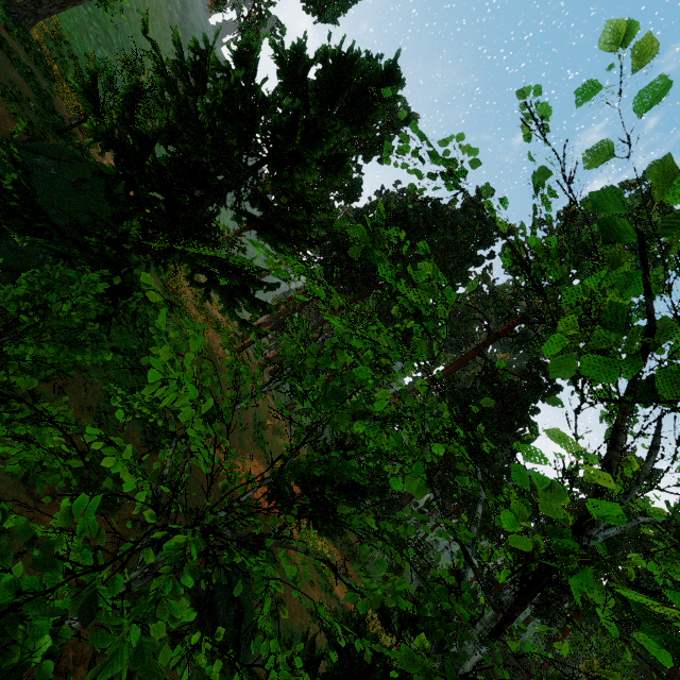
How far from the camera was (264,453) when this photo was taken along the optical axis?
27.4m

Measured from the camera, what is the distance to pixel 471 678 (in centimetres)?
448

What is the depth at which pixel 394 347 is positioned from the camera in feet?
11.3

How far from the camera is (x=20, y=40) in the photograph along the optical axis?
56.6 feet

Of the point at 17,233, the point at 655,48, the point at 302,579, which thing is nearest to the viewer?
the point at 655,48

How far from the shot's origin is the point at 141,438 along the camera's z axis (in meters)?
13.1

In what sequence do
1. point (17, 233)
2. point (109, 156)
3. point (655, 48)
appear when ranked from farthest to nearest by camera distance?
point (109, 156) > point (17, 233) > point (655, 48)

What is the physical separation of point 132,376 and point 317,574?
17.4m

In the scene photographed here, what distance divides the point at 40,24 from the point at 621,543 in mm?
76166

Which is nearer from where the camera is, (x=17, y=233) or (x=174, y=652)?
(x=174, y=652)

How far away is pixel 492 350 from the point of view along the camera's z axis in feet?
258

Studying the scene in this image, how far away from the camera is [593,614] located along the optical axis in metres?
3.48

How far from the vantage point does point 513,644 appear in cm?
648

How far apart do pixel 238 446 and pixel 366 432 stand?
21.8 m

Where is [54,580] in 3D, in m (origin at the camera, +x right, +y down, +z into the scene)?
(-1.97, 1.66, 2.34)

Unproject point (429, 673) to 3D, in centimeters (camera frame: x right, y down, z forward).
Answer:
(81, 300, 306)

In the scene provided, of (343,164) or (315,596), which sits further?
(315,596)

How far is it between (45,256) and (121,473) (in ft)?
38.7

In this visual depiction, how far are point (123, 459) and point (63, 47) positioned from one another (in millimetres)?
34780

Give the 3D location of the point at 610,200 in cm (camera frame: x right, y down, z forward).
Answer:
(233, -120, 292)

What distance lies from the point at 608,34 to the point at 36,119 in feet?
61.6

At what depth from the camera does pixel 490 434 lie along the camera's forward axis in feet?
113

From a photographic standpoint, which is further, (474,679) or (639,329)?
(474,679)
